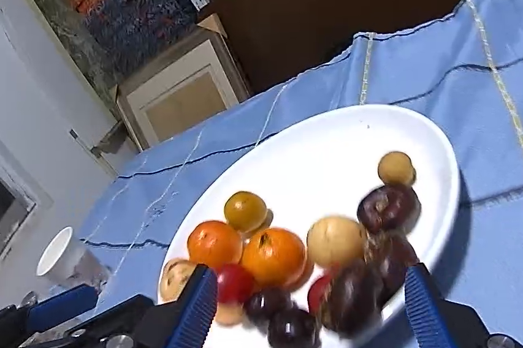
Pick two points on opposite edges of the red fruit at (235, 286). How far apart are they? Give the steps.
Actual span ~ 2.7 cm
Opposite edges: (234, 263), (237, 304)
Span in the image = sqrt((237 - 234)**2 + (304 - 263)**2) = 41 px
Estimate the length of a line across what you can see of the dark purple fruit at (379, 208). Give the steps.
Actual span ~ 4.2 cm
Opposite edges: (356, 212), (418, 203)
Span in the image = sqrt((418 - 356)**2 + (212 - 203)**2) = 63 px
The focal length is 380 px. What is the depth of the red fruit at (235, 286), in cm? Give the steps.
Distance = focal length * actual span / span in the image = 380 * 2.7 / 41 = 25.0 cm
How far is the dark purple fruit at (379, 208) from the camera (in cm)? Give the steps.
Distance = focal length * actual span / span in the image = 380 * 4.2 / 63 = 25.3 cm
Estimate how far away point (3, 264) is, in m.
1.02
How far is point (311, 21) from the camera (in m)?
1.19
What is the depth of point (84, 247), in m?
0.39
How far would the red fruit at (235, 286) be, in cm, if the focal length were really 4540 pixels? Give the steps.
Distance = focal length * actual span / span in the image = 4540 * 2.7 / 41 = 299.0 cm
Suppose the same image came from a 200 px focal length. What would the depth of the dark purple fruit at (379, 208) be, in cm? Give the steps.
Distance = focal length * actual span / span in the image = 200 * 4.2 / 63 = 13.3 cm
